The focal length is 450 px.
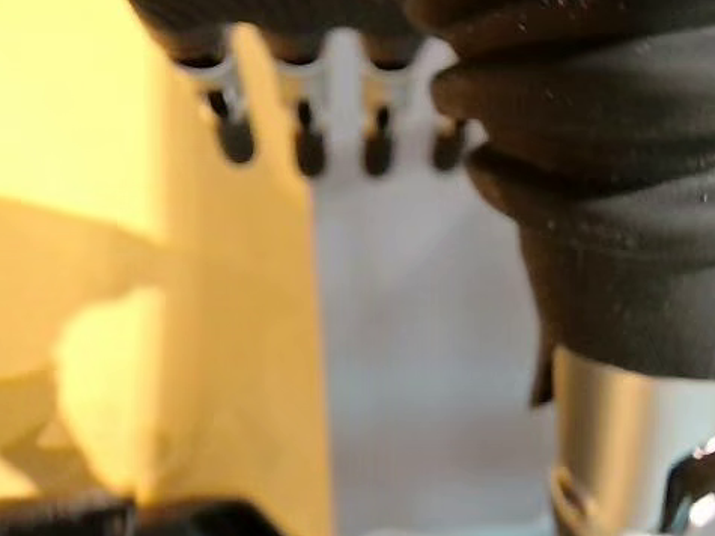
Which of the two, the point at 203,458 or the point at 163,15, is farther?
the point at 203,458

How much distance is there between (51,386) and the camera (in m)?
0.133

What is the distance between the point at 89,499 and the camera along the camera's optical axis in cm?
11.2

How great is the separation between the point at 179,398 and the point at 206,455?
29mm

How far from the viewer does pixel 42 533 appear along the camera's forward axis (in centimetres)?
8.5

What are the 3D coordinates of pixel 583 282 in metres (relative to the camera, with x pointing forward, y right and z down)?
(0.066, 0.031, 0.002)

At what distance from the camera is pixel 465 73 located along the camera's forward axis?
66 mm

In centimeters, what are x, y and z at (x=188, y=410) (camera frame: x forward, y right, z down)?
(19.2, -7.2, 6.1)

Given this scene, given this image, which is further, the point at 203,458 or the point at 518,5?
the point at 203,458

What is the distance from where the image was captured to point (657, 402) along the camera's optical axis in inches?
2.73

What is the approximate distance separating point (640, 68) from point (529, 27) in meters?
0.013

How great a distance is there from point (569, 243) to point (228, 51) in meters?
0.095

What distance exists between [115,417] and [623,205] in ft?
0.522

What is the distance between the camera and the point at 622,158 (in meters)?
0.057

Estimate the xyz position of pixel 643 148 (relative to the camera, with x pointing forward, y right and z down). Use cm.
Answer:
(5.5, 3.3, -1.4)

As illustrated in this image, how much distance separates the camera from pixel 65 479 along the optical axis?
124mm

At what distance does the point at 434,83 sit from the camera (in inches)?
2.93

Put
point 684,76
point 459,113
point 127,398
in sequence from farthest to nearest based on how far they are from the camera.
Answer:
point 127,398 > point 459,113 > point 684,76

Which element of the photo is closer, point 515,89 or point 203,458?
point 515,89

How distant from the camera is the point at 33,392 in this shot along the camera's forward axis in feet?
0.414

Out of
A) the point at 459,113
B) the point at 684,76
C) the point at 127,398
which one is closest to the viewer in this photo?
the point at 684,76

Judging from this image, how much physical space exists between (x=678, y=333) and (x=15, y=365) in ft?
0.508
